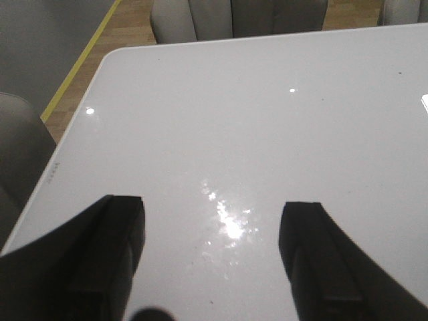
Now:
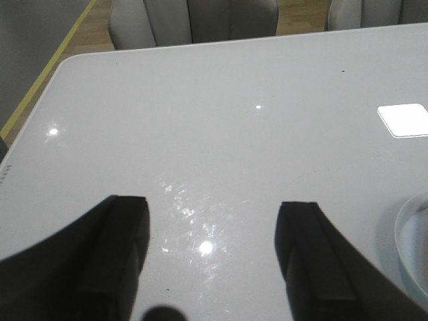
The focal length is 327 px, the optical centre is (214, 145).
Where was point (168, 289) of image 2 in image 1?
[211, 307]
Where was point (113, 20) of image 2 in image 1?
[155, 11]
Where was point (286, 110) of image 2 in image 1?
[335, 117]
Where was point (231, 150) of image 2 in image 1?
[275, 159]
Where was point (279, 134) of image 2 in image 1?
[328, 145]
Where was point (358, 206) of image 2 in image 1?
[413, 232]
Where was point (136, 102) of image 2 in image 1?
[178, 102]
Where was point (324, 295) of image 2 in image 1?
on the gripper
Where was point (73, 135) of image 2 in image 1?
[117, 134]
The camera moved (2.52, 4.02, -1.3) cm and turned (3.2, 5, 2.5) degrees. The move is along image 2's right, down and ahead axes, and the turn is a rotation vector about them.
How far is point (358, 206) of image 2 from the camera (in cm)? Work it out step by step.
Same point in image 1: (413, 232)
Lens distortion: small
Without the rotation = (413, 232) rotated by (-3.2, -5, -2.5) degrees = (382, 239)
Parallax in y = 239 - 206 = 33 px
Pixels from centre = 239 - 145 = 94 px
Depth = (focal length · move down - pixels from centre · move ahead) / parallax = (327 · 4.02 - 94 · (-1.3)) / 33 = (1314.54 - (-122.2)) / 33 = 1436.74 / 33 = 43.5 cm
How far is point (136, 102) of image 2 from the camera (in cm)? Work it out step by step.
Same point in image 1: (178, 102)
Lens distortion: small
Without the rotation = (178, 102) rotated by (-3.2, -5, -2.5) degrees = (148, 122)
Parallax in y = 122 - 102 = 20 px
Pixels from centre = 122 - 145 = -23 px
Depth = (focal length · move down - pixels from centre · move ahead) / parallax = (327 · 4.02 - (-23) · (-1.3)) / 20 = (1314.54 - 29.9) / 20 = 1284.64 / 20 = 64.2 cm
